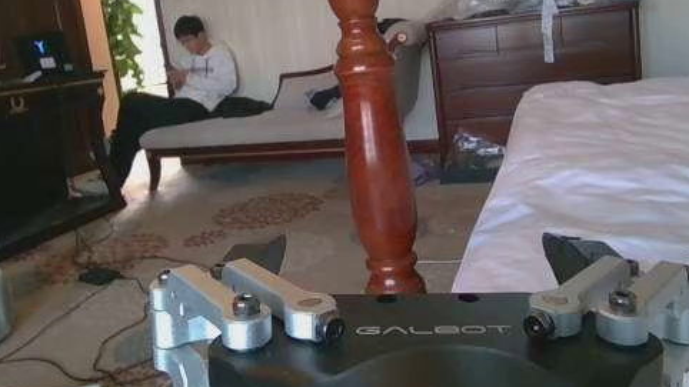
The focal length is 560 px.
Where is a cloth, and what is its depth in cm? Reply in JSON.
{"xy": [209, 83], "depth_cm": 403.6}
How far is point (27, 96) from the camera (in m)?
2.830
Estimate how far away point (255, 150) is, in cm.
350.2
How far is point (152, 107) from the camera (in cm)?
374.4
